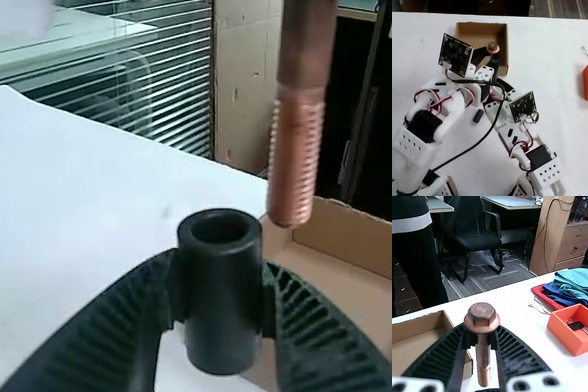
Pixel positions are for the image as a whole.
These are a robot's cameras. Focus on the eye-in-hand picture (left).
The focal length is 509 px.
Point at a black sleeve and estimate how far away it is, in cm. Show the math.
Position in the image: (221, 303)
Endpoints: (212, 208), (220, 375)
Span in the image = √((220 − 212)² + (375 − 208)²) = 167 px
True span ≈ 4.4 cm
Distance from the camera = focal length × true span / span in the image = 509 × 4.4 / 167 = 13.4 cm
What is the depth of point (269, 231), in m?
0.397
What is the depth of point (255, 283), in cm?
12.7
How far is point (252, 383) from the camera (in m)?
0.317
